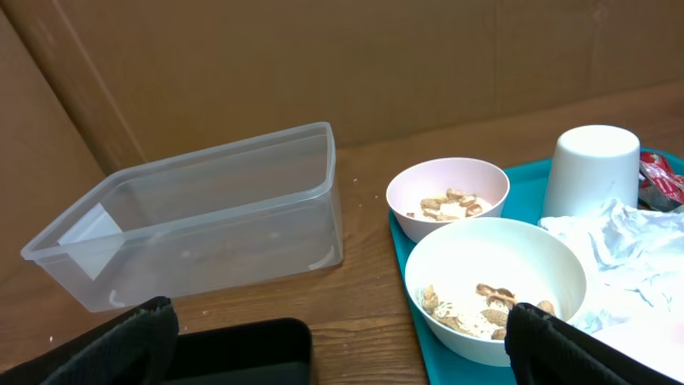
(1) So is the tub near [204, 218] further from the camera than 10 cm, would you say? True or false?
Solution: true
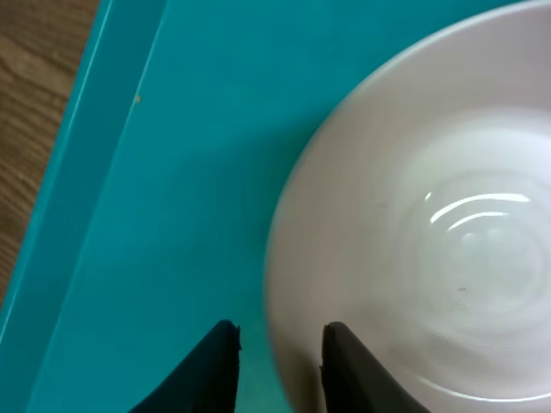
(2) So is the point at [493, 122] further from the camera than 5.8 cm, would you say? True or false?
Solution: true
